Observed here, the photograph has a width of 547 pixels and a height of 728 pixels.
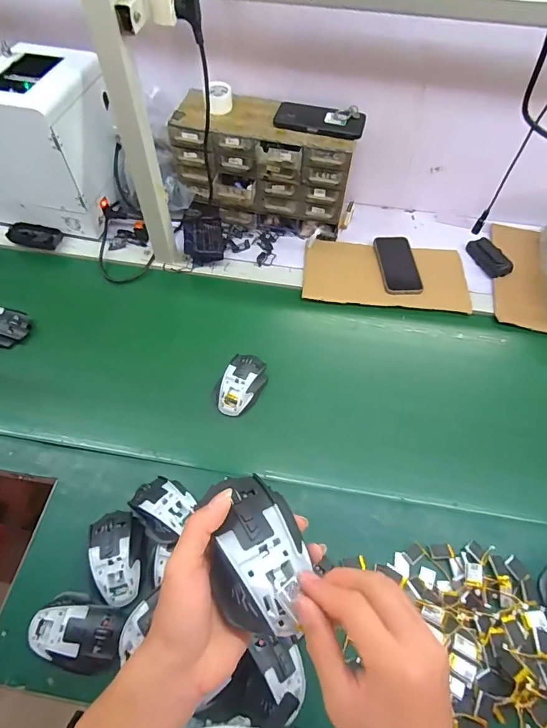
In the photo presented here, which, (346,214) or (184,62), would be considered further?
(346,214)

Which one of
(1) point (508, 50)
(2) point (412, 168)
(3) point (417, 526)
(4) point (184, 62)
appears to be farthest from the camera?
(2) point (412, 168)

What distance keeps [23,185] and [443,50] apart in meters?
0.828

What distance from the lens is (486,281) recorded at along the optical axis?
0.871 m

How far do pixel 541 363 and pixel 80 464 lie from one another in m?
0.867

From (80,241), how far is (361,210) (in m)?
0.647

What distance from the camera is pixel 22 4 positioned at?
1.072 metres

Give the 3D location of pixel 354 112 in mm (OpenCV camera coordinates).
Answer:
(152, -469, 762)

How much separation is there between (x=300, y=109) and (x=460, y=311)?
50.0 centimetres

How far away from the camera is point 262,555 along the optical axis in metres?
0.291

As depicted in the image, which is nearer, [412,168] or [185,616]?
[185,616]

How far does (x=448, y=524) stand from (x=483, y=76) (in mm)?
770

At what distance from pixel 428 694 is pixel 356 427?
1.972 ft

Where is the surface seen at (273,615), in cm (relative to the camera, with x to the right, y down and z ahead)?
(0.0, 17.4, 28.2)

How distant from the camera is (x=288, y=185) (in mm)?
818

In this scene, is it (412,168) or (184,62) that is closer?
(184,62)

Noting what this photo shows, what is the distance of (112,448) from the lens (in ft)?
2.182

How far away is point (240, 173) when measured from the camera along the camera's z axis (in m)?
0.818

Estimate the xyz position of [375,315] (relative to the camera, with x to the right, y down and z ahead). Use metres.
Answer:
(0.203, -0.096, 0.811)

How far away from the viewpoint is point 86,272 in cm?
85.9

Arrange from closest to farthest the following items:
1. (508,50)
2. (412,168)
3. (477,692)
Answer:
(477,692) < (508,50) < (412,168)

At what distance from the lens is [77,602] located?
536mm

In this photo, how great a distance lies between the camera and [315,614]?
0.264 m
